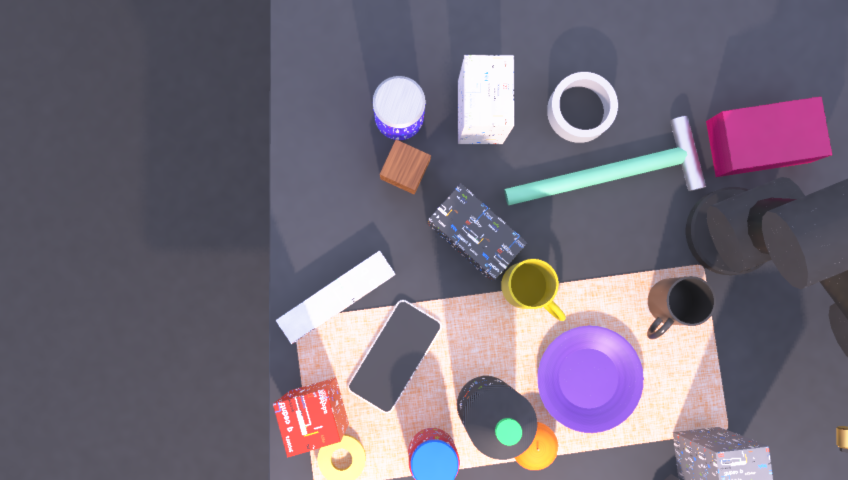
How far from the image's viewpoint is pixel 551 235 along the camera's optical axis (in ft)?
4.835

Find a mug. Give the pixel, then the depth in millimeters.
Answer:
[532, 287], 1461 millimeters

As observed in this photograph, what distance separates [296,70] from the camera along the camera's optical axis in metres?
1.482

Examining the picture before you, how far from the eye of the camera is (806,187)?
1.487 metres

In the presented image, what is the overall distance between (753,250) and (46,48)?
1.667 meters

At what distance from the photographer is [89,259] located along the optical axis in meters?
2.207

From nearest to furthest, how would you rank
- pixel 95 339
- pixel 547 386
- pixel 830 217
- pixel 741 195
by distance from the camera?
pixel 830 217 → pixel 741 195 → pixel 547 386 → pixel 95 339

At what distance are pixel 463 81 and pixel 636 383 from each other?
1.675 feet

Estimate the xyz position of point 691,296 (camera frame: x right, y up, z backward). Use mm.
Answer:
(401, -85, -1466)

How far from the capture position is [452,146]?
1.479m

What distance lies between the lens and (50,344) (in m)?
2.192

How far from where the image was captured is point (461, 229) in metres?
1.393

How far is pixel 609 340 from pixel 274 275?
50.7 cm

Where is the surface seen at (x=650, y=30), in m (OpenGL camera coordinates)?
(0.347, 0.321, -1.498)

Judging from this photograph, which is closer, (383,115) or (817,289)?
(383,115)

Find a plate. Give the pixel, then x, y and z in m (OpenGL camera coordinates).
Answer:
[590, 379], at (0.248, -0.208, -1.454)

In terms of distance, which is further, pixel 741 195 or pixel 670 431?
pixel 670 431

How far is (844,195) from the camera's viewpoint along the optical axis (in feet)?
3.704

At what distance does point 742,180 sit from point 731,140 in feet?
0.332
